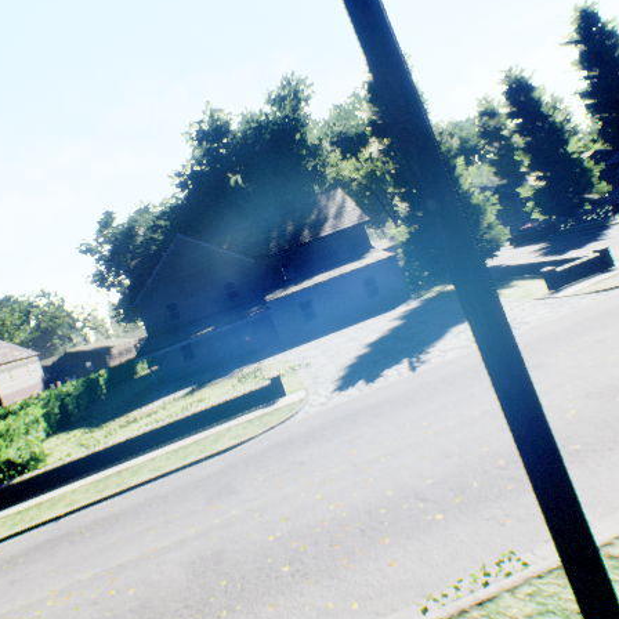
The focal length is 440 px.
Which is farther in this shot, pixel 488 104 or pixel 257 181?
pixel 488 104

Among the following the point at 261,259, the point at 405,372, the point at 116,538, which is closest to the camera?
the point at 116,538

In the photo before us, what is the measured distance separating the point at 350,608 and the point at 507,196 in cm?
6101

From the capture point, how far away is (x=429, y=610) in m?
5.58

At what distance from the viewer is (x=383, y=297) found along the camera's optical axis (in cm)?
3322

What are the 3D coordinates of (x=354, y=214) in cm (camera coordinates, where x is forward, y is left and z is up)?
(3865, -391, 852)

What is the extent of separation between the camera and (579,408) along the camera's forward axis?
8747 mm

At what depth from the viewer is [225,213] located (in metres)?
50.4

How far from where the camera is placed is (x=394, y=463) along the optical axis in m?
9.23

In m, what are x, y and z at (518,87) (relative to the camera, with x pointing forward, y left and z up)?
(38.82, -18.93, 20.20)

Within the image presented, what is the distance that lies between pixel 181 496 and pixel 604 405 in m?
9.51

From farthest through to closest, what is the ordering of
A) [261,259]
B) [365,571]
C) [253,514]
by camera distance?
[261,259]
[253,514]
[365,571]

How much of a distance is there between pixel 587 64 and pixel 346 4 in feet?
239

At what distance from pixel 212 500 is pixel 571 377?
8454 millimetres

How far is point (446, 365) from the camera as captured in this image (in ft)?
46.4

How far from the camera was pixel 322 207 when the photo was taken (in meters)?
40.5

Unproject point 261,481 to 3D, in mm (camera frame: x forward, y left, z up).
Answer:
(10663, 1128, -3874)

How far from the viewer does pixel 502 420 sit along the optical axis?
30.7 ft

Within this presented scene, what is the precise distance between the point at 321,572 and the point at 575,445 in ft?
14.7

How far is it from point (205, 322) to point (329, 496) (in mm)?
27048

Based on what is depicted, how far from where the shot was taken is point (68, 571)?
384 inches

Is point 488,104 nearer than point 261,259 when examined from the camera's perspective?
No

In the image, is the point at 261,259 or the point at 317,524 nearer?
the point at 317,524
